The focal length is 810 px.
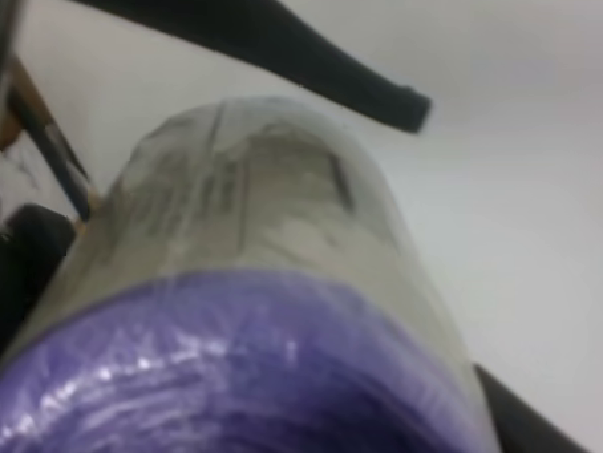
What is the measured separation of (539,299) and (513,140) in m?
0.071

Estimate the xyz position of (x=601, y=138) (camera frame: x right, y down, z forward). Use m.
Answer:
(0.122, -0.036, 0.336)

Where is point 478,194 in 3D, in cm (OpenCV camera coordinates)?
(7.7, -1.4, 35.5)

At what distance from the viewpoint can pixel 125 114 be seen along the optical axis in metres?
0.390

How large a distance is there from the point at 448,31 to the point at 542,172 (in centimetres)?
7.1

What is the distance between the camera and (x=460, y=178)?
356 mm

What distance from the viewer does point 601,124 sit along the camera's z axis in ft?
1.095

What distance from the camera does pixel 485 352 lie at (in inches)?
14.42

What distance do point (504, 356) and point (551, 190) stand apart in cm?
7.7

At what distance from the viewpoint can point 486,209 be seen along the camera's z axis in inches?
14.04

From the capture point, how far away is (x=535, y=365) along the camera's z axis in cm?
35.8

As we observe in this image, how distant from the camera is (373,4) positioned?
342 mm

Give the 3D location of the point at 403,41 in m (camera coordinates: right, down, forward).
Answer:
(0.042, -0.077, 0.343)

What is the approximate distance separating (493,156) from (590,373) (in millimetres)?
102

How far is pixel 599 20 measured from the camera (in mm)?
322

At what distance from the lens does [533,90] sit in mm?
337
